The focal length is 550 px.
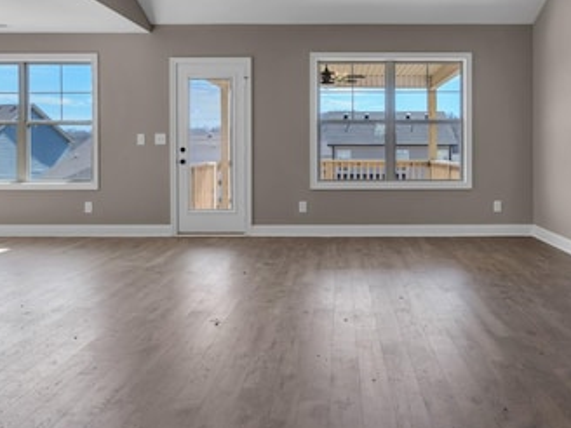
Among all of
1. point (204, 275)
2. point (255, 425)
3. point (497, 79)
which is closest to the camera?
point (255, 425)

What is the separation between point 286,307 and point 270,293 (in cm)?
39

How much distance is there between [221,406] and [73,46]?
18.5ft

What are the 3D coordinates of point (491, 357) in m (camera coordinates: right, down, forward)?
(1.07, 0.73, 2.81)

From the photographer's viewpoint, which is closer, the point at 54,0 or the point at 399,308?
the point at 399,308

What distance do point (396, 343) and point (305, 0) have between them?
4.26 m

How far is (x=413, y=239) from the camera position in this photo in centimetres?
634

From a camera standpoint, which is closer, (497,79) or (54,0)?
(54,0)

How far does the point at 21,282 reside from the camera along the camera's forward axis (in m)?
4.70

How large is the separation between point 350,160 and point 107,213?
3.02 meters

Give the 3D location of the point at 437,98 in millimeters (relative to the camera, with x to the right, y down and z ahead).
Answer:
(1908, -1446, 6535)

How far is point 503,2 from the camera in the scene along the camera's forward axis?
5754mm

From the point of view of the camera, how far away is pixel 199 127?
6697 mm

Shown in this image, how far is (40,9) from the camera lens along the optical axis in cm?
559

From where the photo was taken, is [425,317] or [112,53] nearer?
[425,317]

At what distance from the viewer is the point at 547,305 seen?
12.0 ft

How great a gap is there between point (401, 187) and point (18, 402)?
482cm

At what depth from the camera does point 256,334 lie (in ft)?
10.8

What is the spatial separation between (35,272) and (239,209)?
7.78 feet

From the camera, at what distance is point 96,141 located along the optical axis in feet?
22.3

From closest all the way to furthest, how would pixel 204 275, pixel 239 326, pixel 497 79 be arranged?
pixel 239 326
pixel 204 275
pixel 497 79

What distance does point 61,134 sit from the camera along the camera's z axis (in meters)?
6.94

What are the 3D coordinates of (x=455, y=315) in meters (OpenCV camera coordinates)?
(1.10, 0.65, 3.51)
